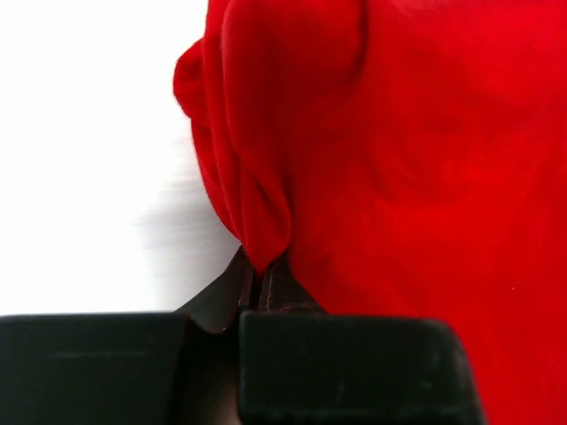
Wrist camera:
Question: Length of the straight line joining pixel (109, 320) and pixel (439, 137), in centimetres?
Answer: 14.0

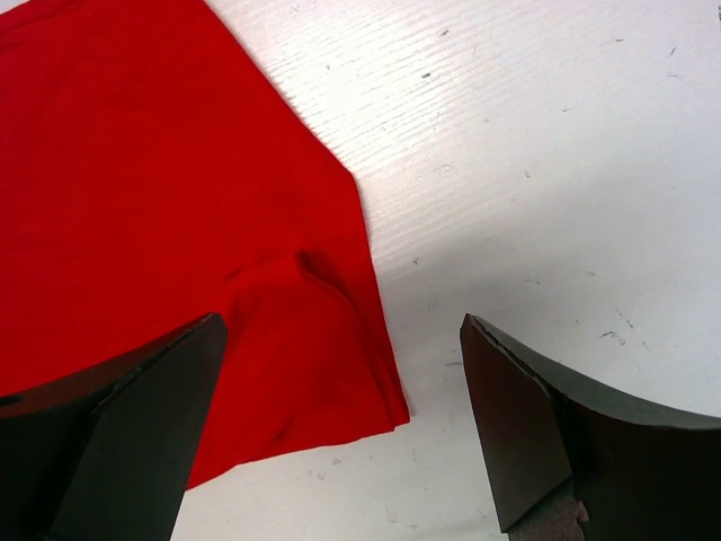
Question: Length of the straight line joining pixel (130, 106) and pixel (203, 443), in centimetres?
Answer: 20.8

